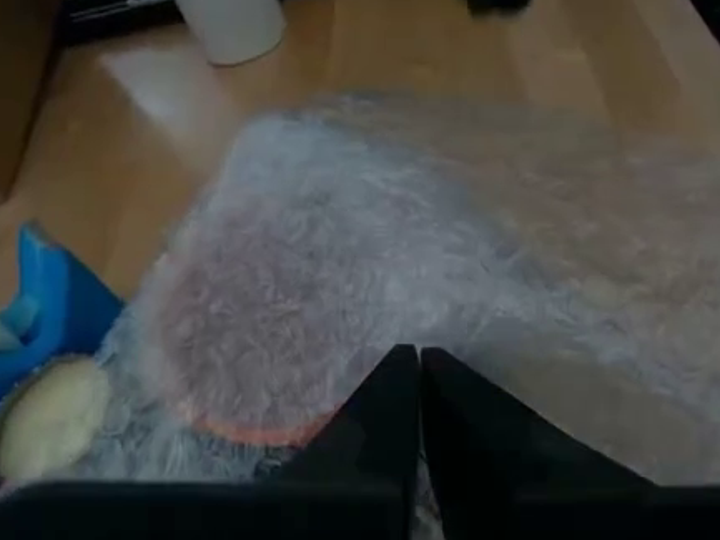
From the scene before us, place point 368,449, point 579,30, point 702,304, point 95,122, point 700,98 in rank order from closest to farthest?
point 368,449 → point 702,304 → point 700,98 → point 579,30 → point 95,122

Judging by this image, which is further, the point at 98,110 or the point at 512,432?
the point at 98,110

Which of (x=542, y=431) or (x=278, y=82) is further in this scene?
(x=278, y=82)

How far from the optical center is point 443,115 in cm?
33.8

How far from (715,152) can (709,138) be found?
1.1cm

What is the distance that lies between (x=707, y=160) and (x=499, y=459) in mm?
281

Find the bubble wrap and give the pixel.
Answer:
(411, 328)

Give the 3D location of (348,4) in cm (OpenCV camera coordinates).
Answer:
(-1.0, -22.5, 45.5)

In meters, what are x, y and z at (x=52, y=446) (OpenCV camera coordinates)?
(-0.127, 0.073, 0.221)

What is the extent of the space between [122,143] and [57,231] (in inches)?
3.38

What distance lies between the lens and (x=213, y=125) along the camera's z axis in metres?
0.391

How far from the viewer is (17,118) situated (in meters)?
0.420

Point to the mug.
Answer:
(253, 328)

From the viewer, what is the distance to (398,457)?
0.063 metres

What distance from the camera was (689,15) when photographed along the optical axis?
1.144ft

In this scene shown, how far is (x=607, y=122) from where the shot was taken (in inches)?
12.10

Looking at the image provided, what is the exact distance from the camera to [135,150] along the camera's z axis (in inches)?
15.52

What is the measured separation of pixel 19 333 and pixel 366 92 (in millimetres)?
255

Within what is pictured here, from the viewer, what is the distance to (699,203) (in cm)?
25.9
